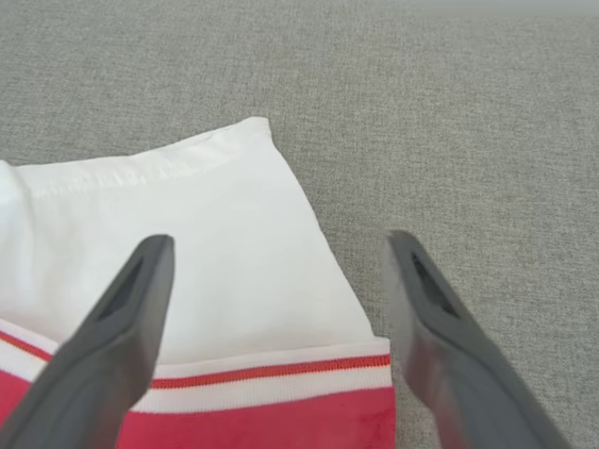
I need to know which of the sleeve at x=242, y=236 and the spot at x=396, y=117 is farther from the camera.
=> The spot at x=396, y=117
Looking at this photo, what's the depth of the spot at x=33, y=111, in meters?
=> About 0.249 meters
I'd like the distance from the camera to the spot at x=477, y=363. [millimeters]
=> About 78 millimeters
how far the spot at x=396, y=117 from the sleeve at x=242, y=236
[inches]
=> About 4.0 inches
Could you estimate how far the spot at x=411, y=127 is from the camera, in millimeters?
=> About 250 millimeters
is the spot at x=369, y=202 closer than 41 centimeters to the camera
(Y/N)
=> Y
